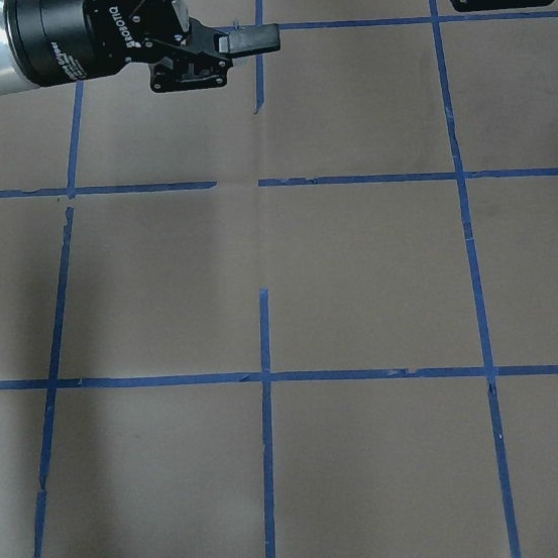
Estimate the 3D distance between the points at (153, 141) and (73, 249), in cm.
17.3
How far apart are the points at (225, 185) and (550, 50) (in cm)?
47.2
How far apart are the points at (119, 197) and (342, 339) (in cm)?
32.4
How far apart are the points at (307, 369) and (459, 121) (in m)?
0.374
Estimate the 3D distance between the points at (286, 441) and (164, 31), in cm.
46.8
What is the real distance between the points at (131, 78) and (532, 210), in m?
0.542
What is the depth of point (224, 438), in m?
0.763
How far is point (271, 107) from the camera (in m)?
0.931
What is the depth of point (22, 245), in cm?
86.9
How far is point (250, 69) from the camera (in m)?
0.951
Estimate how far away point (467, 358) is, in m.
0.783
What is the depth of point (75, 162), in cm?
91.0
